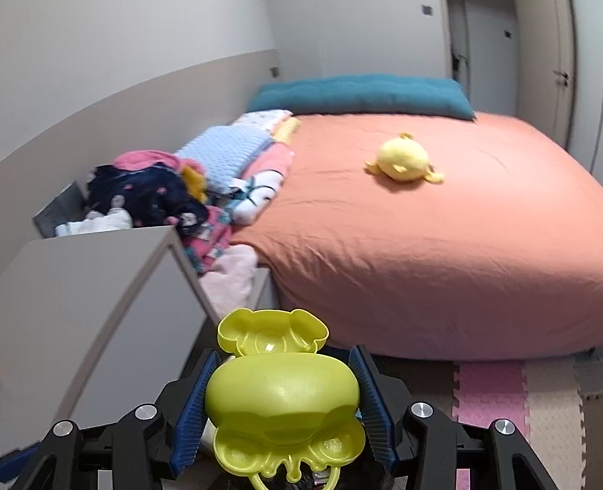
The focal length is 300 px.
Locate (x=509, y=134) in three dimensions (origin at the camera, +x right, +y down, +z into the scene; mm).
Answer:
(1172, -658, 1297)

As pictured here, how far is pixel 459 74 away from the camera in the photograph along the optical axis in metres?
3.024

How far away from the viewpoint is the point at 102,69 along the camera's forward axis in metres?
0.676

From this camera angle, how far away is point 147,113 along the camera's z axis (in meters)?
0.916

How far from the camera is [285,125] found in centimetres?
147.1

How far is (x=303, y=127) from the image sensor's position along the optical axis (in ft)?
5.039

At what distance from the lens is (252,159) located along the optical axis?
994 mm

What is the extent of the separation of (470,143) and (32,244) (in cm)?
166.8

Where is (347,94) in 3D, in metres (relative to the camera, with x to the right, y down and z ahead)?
(0.284, -0.919, 1.635)

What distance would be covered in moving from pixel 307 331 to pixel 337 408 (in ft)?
0.142

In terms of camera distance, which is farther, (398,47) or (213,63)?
(398,47)

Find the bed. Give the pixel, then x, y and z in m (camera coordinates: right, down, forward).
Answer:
(453,244), at (0.397, -0.010, 0.705)

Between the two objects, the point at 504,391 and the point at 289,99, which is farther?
the point at 289,99

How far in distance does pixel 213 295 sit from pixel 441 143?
1.172 metres

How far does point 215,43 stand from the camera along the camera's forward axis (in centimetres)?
135.3

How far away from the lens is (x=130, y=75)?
0.806 meters

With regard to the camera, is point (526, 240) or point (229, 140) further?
point (229, 140)

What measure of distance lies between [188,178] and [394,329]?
0.696 meters
